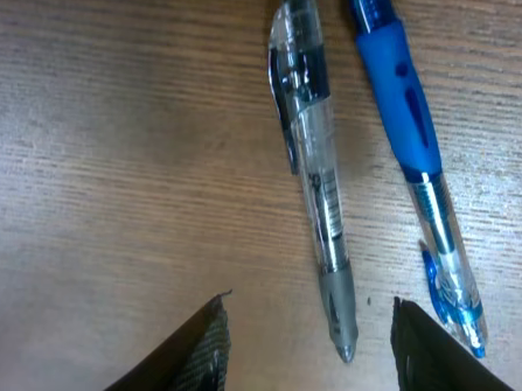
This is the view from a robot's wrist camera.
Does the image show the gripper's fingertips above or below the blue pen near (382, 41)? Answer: The gripper's fingertips appear below the blue pen near (382, 41) in the image.
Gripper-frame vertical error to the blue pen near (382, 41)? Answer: Go 6.4 cm up.
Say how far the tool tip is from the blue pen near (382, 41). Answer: Something like 6.8 cm.
